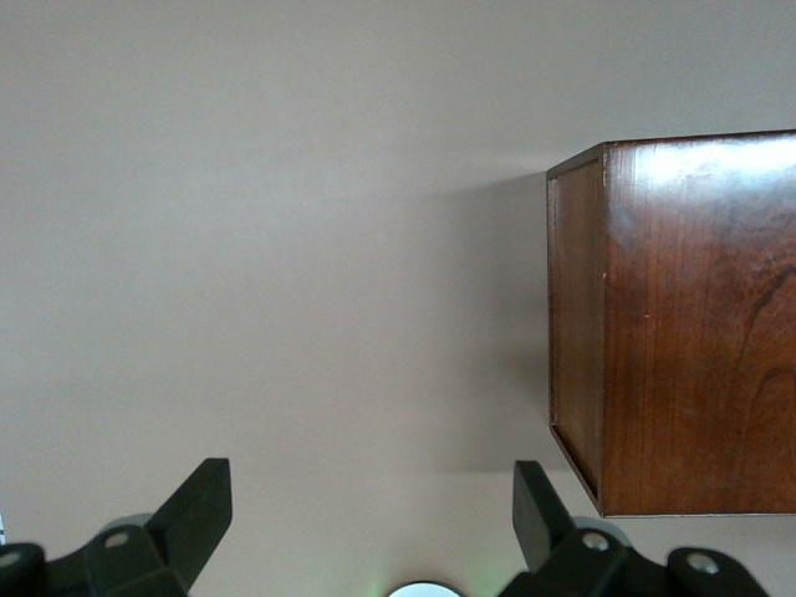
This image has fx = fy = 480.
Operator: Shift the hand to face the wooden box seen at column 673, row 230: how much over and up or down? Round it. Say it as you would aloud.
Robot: right: twenty-four centimetres; up: ten centimetres
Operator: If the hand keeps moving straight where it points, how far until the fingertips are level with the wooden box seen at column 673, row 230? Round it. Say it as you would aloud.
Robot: twenty-six centimetres
